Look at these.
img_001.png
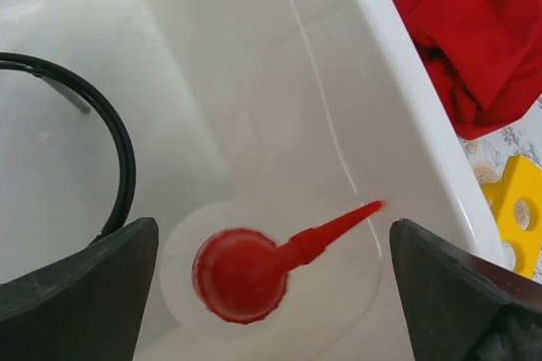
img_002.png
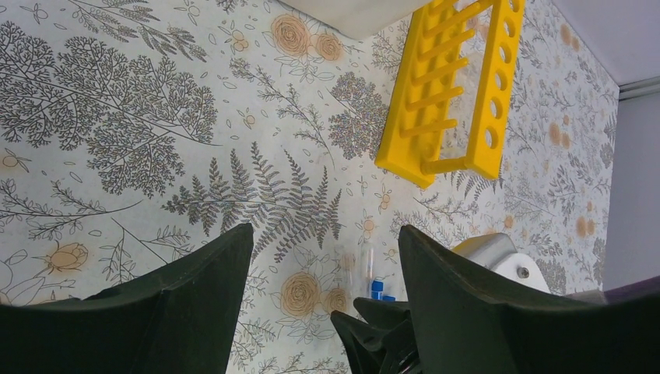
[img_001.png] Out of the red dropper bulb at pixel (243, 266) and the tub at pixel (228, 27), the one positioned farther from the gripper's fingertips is the tub.
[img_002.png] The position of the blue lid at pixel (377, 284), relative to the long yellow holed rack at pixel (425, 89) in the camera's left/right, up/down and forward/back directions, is 6.2 cm left, 20.9 cm down and 4.7 cm back.
